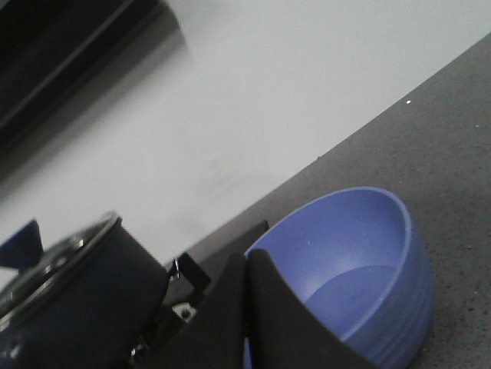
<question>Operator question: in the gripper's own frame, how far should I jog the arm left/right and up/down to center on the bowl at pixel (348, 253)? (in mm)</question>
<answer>Right 81mm and down 91mm.</answer>
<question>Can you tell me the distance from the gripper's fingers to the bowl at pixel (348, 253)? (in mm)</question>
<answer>201mm.</answer>
